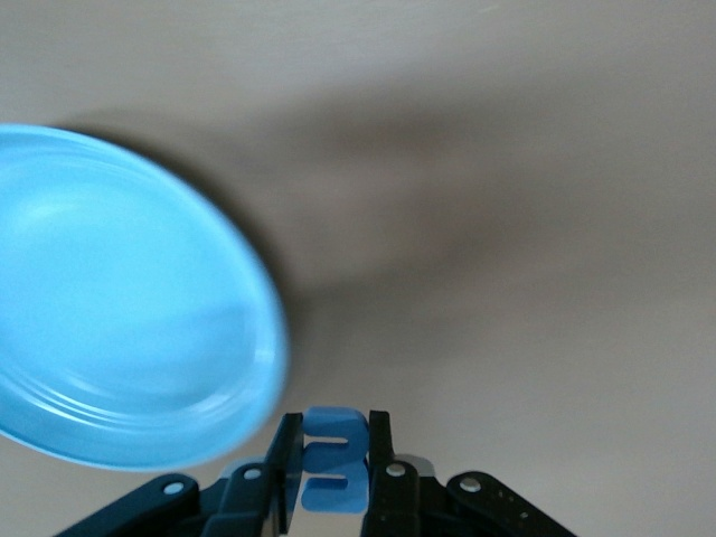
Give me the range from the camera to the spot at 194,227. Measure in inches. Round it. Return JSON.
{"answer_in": 8}
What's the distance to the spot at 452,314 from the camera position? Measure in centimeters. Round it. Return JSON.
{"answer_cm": 23}
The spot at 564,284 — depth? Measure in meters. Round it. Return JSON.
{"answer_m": 0.22}
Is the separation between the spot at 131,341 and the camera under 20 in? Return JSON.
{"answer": true}
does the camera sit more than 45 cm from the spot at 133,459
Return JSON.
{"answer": false}
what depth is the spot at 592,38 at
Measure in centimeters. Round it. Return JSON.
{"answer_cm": 17}
